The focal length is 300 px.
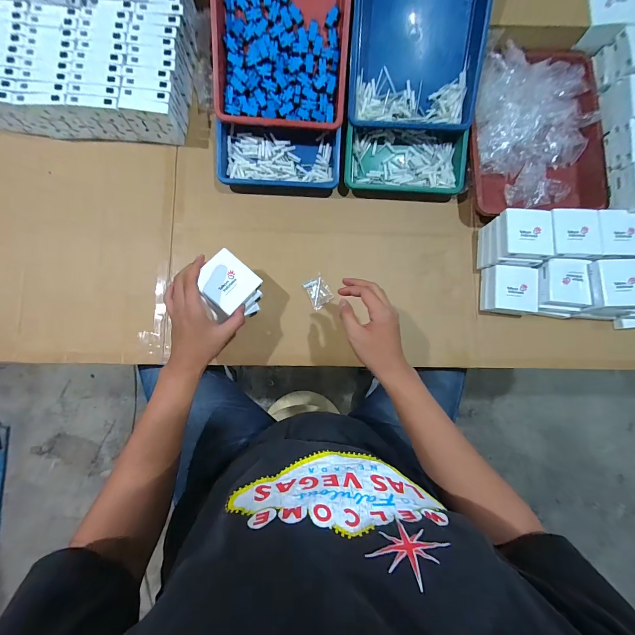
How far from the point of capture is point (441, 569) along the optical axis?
0.222 meters

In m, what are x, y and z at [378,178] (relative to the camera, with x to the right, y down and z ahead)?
(0.127, -0.289, 0.614)

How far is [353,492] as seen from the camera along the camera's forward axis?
11.99 inches

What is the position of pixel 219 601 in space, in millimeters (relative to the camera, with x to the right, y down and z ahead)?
(-64, 186, 194)

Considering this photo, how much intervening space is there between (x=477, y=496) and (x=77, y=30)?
100.2 centimetres

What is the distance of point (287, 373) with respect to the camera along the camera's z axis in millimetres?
1284

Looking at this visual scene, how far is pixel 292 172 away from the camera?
60.5cm

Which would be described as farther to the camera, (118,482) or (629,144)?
(629,144)

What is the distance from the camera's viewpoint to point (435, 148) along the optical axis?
611 mm

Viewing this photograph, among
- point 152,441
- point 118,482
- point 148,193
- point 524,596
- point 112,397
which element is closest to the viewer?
point 524,596

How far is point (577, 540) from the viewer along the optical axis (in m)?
1.280

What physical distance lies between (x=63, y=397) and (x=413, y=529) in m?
1.486

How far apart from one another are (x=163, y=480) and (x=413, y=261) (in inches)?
23.08

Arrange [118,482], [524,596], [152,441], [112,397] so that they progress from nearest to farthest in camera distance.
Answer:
[524,596] < [118,482] < [152,441] < [112,397]

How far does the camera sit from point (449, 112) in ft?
1.894

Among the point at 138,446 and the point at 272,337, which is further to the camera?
the point at 272,337

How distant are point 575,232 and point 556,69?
0.378 metres

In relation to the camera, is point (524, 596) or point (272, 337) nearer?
point (524, 596)

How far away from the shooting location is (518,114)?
1.989 feet

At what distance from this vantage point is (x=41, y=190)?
0.591 metres

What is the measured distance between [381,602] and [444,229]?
0.626 meters

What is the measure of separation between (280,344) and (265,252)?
7.47 inches

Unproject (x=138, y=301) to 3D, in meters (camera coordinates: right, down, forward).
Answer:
(-0.369, -0.033, 0.612)
